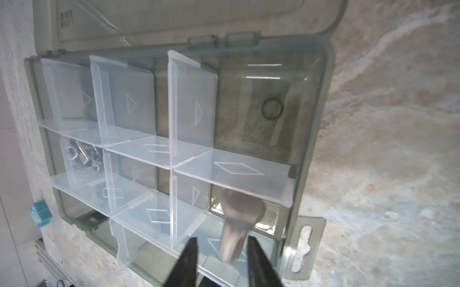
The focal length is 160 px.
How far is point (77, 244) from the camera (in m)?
0.374
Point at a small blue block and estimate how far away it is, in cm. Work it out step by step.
Pixel: (40, 213)
Edges: (35, 202), (46, 225)
Apparent size = √((46 - 35)² + (225 - 202)²) = 25 px
True size ≈ 6.1 cm
Distance from the camera = focal length · true size / apparent size = 160 · 6.1 / 25 = 39.0 cm
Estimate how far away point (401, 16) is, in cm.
8.6
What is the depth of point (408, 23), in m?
0.085
